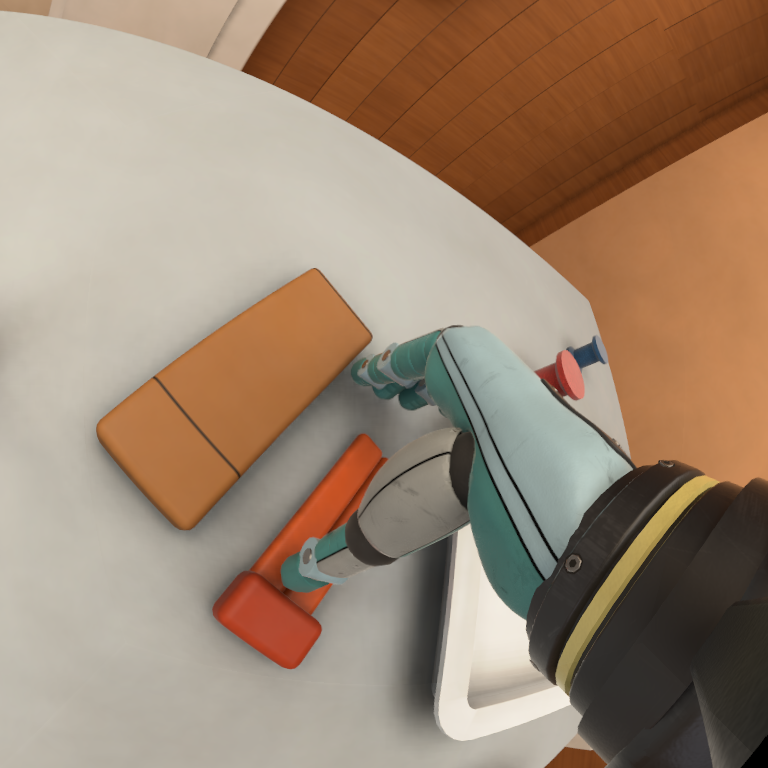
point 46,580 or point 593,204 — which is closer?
point 46,580

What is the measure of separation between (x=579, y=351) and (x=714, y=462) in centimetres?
87.2

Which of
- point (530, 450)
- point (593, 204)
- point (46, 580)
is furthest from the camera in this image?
point (593, 204)

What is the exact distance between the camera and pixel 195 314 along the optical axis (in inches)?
7.39

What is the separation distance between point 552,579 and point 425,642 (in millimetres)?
194

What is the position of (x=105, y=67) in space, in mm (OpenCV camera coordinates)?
(-230, -262, 177)

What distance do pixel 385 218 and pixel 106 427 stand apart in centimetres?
29.0

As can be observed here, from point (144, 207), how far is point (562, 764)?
2.448 metres

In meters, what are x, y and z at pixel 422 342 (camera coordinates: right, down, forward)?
(0.016, -0.017, 0.155)

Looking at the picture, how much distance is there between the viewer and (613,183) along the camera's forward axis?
5.215 feet

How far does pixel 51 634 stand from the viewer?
0.091 m

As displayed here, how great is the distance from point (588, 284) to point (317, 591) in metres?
1.520

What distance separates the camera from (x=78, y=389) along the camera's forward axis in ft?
0.447

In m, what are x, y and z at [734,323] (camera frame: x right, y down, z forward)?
(1.129, -0.195, 0.856)

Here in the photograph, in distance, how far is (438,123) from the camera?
140.5 centimetres

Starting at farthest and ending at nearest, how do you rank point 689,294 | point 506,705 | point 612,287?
point 612,287 → point 689,294 → point 506,705

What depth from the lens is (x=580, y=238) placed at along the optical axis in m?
1.381

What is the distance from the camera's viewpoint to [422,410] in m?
0.276

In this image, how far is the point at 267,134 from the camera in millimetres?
270

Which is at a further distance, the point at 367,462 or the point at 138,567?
the point at 367,462

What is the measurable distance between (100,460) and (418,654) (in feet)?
0.698

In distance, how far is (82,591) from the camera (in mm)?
109

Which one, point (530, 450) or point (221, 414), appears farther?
point (221, 414)
